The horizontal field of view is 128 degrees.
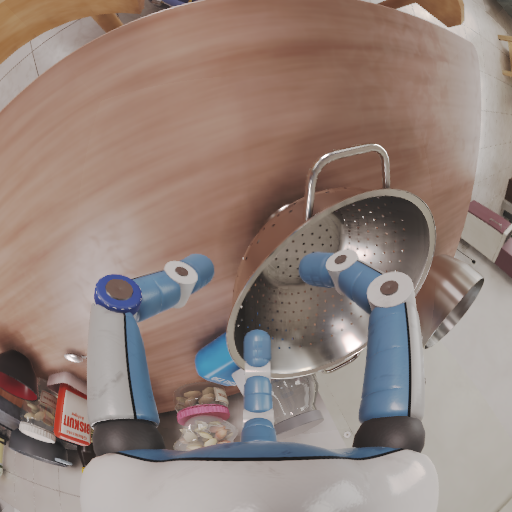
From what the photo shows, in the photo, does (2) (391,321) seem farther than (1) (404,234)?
No

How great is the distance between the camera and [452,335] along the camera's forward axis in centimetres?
120.4

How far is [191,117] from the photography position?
7.10 inches

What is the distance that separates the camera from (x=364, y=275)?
84 millimetres

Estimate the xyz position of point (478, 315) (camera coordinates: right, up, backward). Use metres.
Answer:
(1.820, -0.487, -1.202)

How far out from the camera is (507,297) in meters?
1.15

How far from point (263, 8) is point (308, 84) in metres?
0.10

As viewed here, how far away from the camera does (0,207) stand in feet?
0.47

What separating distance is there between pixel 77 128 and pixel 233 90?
0.506 feet

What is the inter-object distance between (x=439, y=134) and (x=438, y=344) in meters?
1.57

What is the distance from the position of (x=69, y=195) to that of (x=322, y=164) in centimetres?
23.9

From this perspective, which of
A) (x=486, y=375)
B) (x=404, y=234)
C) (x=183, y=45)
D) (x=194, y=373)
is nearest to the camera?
(x=183, y=45)

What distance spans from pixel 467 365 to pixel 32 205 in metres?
2.09

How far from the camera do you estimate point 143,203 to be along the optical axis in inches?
8.35

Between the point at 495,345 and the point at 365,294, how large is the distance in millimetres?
2098

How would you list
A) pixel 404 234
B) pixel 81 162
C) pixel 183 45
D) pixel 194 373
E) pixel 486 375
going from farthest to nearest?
pixel 486 375 → pixel 194 373 → pixel 404 234 → pixel 81 162 → pixel 183 45

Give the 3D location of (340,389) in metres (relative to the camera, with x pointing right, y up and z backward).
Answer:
(0.529, -0.836, -1.204)

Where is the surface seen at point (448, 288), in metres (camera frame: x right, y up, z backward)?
(0.344, -0.058, -0.307)

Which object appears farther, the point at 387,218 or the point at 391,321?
the point at 387,218

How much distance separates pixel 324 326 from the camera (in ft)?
1.00

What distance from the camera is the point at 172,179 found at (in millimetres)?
209

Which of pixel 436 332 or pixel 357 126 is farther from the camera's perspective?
pixel 436 332

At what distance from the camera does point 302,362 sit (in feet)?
0.88
